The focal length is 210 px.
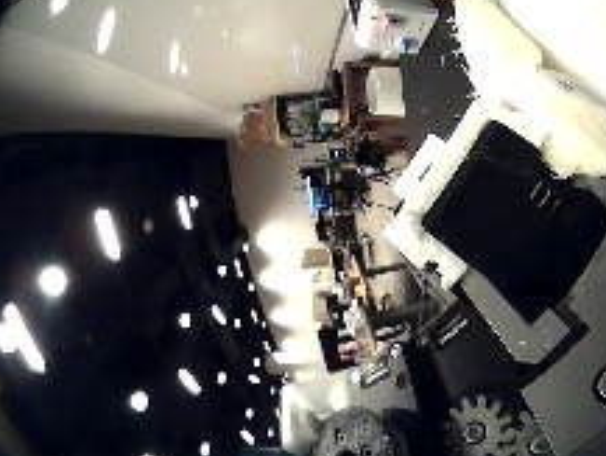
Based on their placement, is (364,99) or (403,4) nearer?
(403,4)

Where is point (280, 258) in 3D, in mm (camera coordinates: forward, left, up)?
(6677, 687, -940)

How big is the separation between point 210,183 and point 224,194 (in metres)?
0.666

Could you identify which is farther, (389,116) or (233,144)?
(233,144)

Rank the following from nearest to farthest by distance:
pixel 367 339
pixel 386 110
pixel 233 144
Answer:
1. pixel 386 110
2. pixel 367 339
3. pixel 233 144

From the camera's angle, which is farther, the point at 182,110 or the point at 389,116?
the point at 182,110

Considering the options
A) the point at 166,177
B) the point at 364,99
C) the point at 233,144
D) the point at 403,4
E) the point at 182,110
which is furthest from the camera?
the point at 233,144

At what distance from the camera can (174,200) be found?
4.339m

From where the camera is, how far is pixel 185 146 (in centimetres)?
462.0

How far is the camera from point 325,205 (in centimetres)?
495.6

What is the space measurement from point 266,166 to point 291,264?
2.972 meters

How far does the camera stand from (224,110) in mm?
2384

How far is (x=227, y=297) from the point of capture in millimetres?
5818

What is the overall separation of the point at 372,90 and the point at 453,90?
832mm

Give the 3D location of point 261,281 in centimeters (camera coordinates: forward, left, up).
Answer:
(705.0, 136.7, -172.1)

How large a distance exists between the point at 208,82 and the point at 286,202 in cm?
477.9

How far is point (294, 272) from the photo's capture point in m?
6.700

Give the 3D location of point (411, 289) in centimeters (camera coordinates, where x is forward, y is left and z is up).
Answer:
(257.7, -137.5, -86.6)

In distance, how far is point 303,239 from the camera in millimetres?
6355

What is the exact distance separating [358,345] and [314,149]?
4.888 metres

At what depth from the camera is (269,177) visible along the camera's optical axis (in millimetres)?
6054

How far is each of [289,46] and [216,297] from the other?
18.557 feet

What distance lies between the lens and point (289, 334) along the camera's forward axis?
7419 mm
